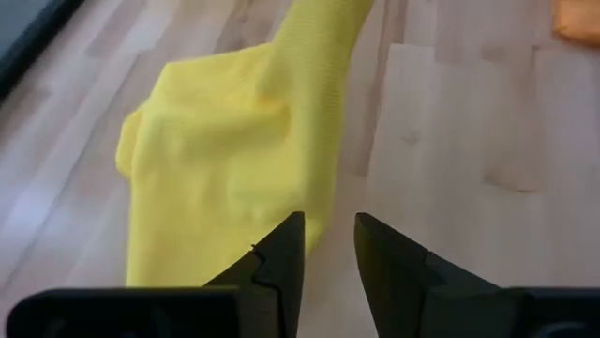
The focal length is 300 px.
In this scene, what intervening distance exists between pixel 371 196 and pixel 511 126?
0.445ft

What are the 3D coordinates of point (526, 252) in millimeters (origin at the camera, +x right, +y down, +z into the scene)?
(158, 56, 212)

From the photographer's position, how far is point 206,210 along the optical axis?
0.224m

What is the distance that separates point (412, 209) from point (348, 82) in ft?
0.449

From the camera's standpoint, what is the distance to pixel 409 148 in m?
0.256

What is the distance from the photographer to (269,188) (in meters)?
0.196

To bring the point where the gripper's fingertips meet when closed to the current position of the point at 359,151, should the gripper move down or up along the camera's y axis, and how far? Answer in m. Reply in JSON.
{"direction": "up", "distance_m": 0.037}

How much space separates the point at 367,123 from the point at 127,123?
221mm

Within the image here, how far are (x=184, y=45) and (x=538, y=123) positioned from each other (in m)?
0.360

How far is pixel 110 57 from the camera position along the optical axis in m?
0.349

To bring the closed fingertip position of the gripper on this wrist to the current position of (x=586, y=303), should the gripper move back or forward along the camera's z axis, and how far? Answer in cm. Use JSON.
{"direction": "back", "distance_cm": 7.5}

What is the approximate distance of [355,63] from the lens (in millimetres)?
303

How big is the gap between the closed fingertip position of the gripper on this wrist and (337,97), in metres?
0.080

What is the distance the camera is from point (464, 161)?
24.6 centimetres

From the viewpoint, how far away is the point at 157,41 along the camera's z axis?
351 mm

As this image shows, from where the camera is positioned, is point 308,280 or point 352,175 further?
point 352,175

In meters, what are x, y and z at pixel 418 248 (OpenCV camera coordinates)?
(0.029, 0.019, 0.076)

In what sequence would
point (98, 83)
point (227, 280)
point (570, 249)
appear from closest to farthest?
point (227, 280) < point (570, 249) < point (98, 83)

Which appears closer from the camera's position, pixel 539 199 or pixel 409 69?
pixel 539 199

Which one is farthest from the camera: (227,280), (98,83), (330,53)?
(98,83)

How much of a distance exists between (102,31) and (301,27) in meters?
0.340

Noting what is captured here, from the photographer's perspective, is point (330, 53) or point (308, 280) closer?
point (330, 53)

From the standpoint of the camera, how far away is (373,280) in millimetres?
85

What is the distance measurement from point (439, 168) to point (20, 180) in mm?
383

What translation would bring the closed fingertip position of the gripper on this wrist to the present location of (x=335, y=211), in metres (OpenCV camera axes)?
(0.016, 0.012, 0.131)

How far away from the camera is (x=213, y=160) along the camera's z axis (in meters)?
0.220

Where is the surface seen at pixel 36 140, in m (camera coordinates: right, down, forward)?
(-0.272, -0.032, 0.307)
